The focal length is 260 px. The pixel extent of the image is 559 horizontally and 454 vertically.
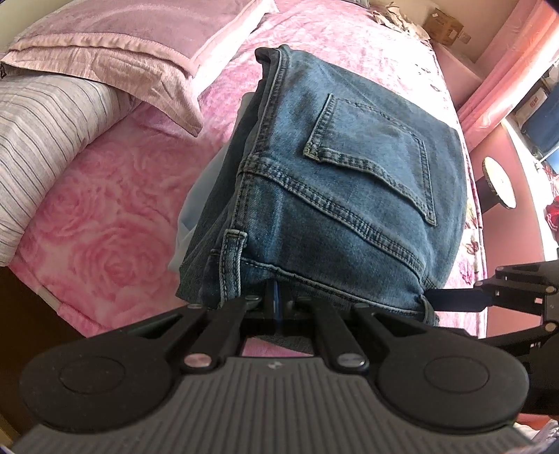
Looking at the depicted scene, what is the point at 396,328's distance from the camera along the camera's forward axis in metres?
0.073

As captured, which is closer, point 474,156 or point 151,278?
point 151,278

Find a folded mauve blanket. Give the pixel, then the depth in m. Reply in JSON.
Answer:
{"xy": [115, 45], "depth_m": 0.314}

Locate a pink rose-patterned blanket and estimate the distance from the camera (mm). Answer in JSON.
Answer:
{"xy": [104, 238], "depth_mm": 323}

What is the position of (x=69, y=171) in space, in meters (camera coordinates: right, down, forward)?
(-0.364, -0.093, 0.354)

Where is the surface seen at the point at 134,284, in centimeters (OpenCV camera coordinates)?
(-18.5, 8.1, 30.6)

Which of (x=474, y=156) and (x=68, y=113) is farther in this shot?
(x=474, y=156)

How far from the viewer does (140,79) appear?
0.355m

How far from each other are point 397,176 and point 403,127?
99 mm

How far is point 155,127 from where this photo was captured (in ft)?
1.424

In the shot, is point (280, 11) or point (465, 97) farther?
point (465, 97)

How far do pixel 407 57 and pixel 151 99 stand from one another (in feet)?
3.537

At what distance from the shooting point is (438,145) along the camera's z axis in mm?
239

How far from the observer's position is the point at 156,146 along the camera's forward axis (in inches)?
16.40

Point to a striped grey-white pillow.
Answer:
[45, 147]

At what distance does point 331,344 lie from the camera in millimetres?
67

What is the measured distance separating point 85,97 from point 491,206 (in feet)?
4.541

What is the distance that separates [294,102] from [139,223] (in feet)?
0.917

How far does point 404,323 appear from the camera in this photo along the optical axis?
2.86 inches

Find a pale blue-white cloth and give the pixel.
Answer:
(192, 217)

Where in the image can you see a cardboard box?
[444, 24]

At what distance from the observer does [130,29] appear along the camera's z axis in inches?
12.81
